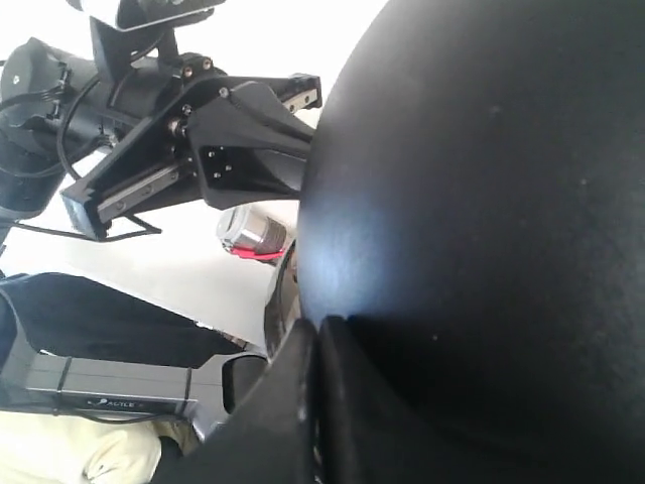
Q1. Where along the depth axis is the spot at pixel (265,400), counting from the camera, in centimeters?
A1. around 8 cm

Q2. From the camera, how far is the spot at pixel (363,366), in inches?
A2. around 4 in

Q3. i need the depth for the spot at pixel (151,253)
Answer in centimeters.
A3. around 89 cm

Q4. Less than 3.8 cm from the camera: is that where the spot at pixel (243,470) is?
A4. no

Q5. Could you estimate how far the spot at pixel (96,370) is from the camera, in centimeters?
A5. around 59 cm

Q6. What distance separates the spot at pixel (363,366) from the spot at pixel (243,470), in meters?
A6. around 0.04 m

